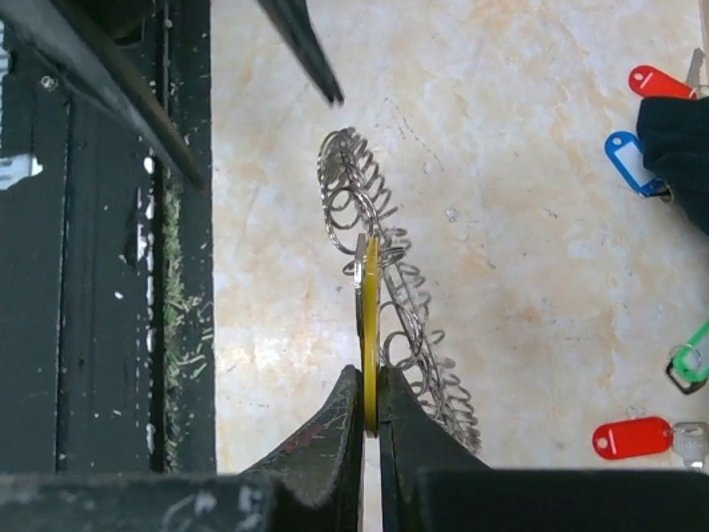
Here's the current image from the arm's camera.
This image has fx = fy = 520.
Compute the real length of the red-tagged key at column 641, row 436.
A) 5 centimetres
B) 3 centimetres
A) 5 centimetres
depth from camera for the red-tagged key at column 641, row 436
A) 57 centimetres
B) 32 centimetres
B) 32 centimetres
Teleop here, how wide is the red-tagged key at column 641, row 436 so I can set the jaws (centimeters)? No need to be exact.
2 centimetres
